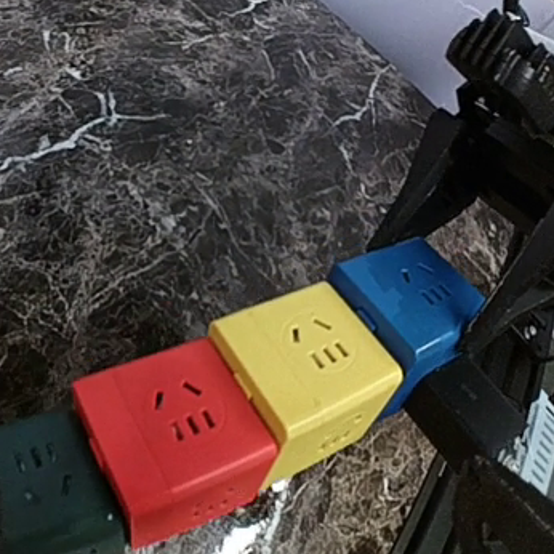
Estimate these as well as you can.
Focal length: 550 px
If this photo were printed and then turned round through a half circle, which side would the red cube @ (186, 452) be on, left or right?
right
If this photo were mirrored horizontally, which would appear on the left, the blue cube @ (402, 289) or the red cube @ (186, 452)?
the blue cube
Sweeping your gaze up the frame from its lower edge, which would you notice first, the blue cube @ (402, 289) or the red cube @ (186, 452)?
the red cube
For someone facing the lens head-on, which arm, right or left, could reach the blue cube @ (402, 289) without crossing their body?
left
